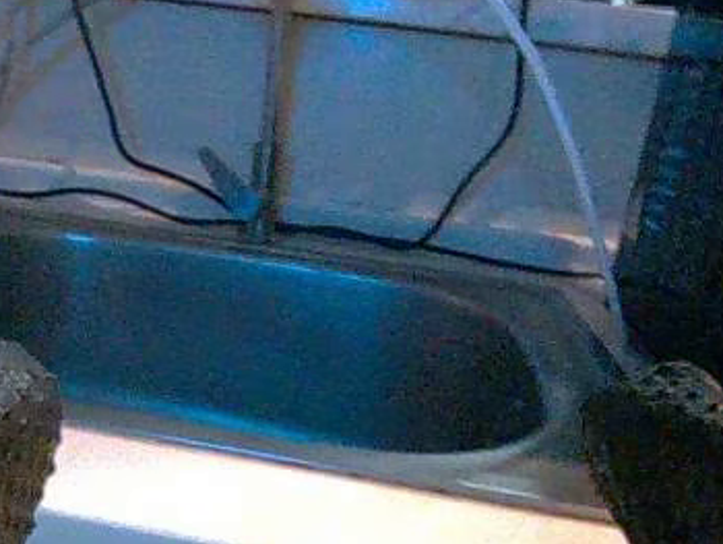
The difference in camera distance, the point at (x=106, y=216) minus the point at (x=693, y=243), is 0.251 m.
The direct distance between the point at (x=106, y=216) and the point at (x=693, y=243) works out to 0.493 m.
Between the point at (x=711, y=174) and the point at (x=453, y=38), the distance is 0.288 m.
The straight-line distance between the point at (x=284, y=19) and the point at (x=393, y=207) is 0.191 m.
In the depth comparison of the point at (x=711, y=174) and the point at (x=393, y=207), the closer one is the point at (x=711, y=174).
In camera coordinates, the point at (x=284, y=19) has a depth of 0.689 m.
